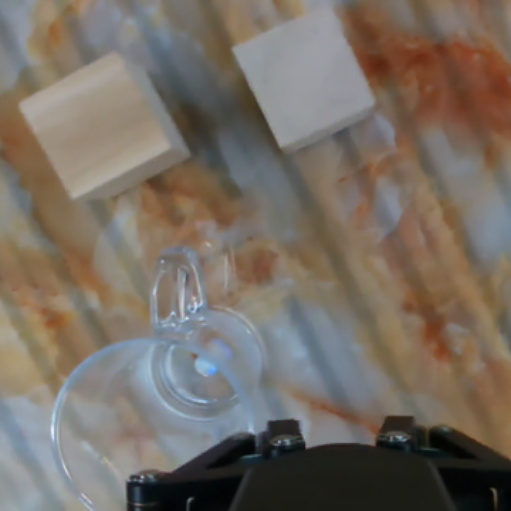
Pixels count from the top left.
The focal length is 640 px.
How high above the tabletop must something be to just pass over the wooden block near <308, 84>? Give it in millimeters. Roughly 61 mm
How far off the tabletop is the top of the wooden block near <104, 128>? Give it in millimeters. Roughly 62 mm
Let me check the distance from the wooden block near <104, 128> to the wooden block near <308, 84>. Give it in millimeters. Roughly 113 mm
